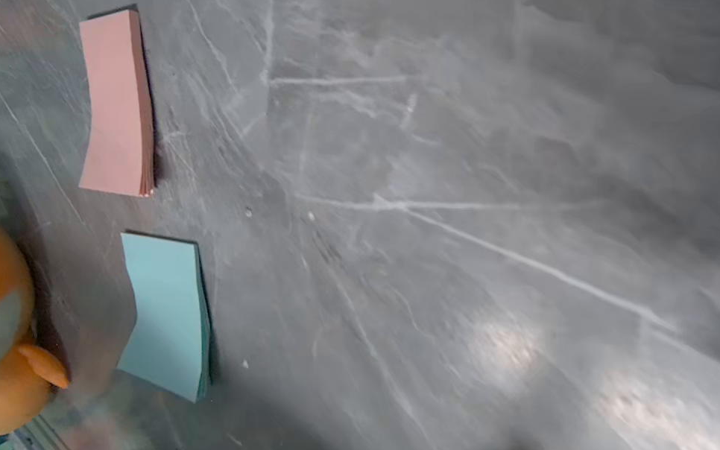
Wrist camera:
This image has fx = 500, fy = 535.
The spot at pixel x=457, y=144 vs the spot at pixel x=228, y=162: is the first one nearer the camera? Reply YES or NO.
YES
I need to know: is the spot at pixel x=73, y=363 over 100 cm from the camera? Reply YES or NO.
NO
Which is at a greater distance from the camera, the spot at pixel x=431, y=375 or the spot at pixel x=197, y=45?
the spot at pixel x=197, y=45
What's the depth to the spot at pixel x=354, y=40?
16.5 cm
